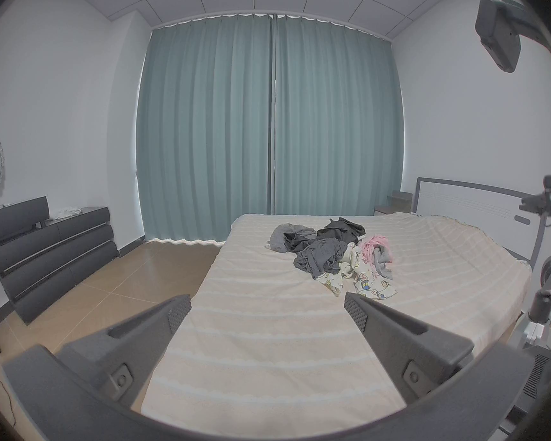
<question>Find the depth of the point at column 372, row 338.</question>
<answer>The photo places the point at column 372, row 338 at a depth of 7cm.</answer>
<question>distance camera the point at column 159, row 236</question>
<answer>From where the picture was taken, the point at column 159, row 236 is about 181cm away.</answer>
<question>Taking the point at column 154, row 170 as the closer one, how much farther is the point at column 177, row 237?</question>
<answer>The additional distance from the camera to the point at column 177, row 237, beyond the point at column 154, row 170, is 28cm.</answer>
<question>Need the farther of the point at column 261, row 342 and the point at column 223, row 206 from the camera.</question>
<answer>Of the two, the point at column 261, row 342 and the point at column 223, row 206, the farther is the point at column 223, row 206.</answer>
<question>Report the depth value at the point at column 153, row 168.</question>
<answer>In camera coordinates, the point at column 153, row 168 has a depth of 156cm.</answer>
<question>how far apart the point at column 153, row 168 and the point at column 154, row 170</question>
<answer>The distance of the point at column 153, row 168 from the point at column 154, row 170 is about 3cm.</answer>
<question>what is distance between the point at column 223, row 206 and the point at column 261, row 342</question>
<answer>The point at column 223, row 206 and the point at column 261, row 342 are 159cm apart.</answer>
